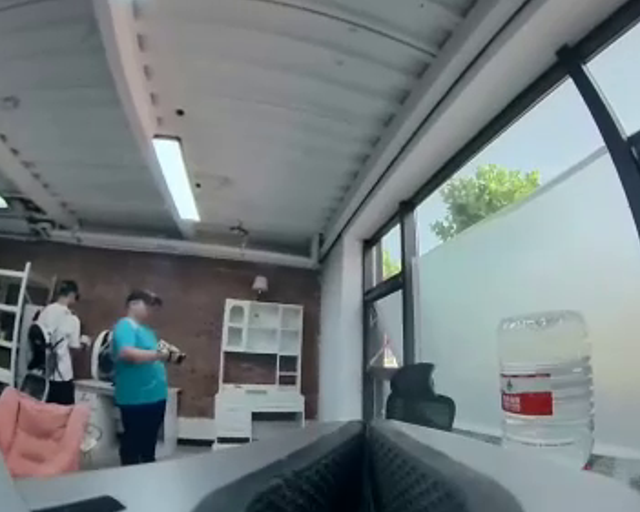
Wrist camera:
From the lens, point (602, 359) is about 0.75 m away.
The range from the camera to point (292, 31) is 1.53 m.
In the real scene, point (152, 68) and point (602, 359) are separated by 3.22 m, point to point.
